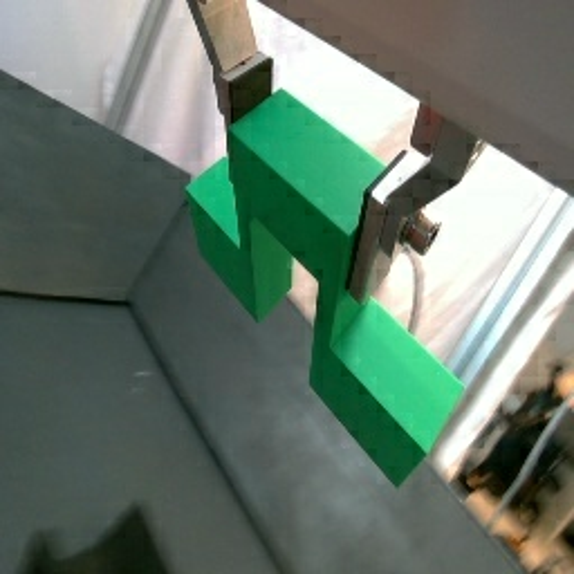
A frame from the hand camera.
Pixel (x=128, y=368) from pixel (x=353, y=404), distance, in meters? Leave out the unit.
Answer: 0.387
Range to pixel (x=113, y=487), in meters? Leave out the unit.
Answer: 0.338
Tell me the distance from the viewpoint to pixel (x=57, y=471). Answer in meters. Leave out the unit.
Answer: 0.316
